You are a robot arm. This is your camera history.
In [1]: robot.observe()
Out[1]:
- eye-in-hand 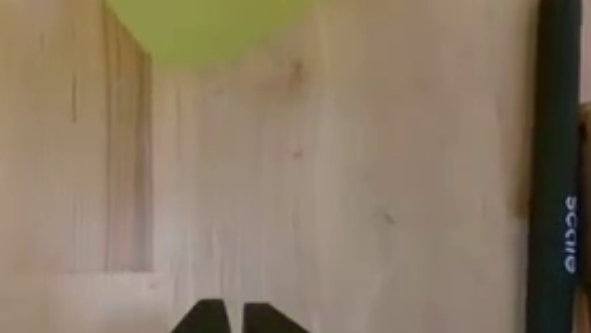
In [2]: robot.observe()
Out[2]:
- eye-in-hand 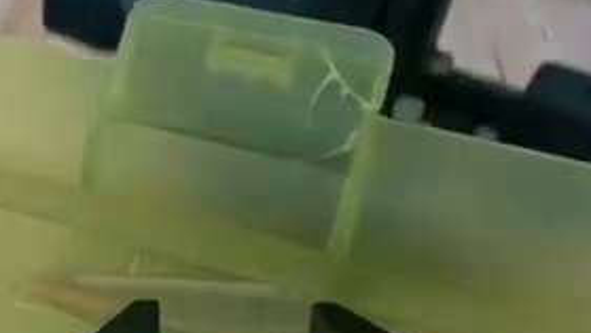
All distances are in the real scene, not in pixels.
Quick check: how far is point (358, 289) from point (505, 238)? 21 mm
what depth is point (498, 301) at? Point (498, 301) sits about 104 mm away.
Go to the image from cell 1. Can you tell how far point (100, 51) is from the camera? It's roughly 147 mm from the lens.
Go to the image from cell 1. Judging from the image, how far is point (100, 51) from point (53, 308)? I get 56 mm.
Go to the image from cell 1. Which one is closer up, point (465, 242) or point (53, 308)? Point (53, 308) is closer.
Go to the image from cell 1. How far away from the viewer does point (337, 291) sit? I'd estimate 156 mm.
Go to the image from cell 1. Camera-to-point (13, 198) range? 133 mm.
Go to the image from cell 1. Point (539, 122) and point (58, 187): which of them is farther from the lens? Point (539, 122) is further away.
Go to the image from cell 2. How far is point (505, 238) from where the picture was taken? Point (505, 238) sits about 102 mm away.
